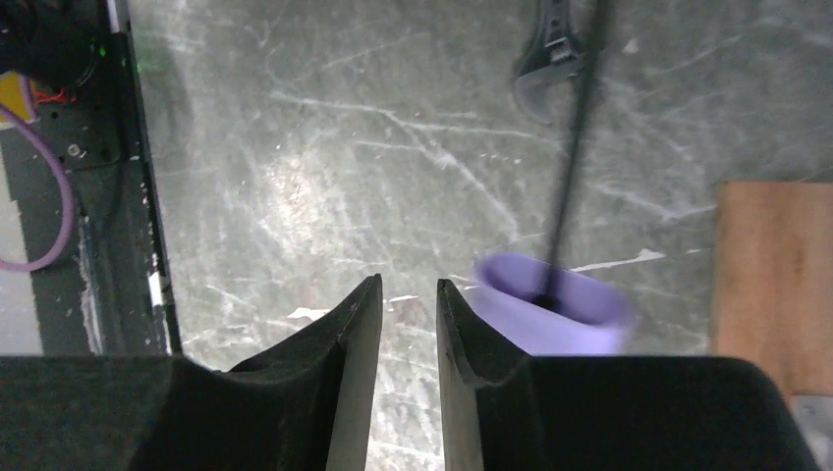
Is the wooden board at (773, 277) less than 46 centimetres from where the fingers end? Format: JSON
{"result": true}
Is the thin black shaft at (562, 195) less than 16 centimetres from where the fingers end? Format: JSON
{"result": false}
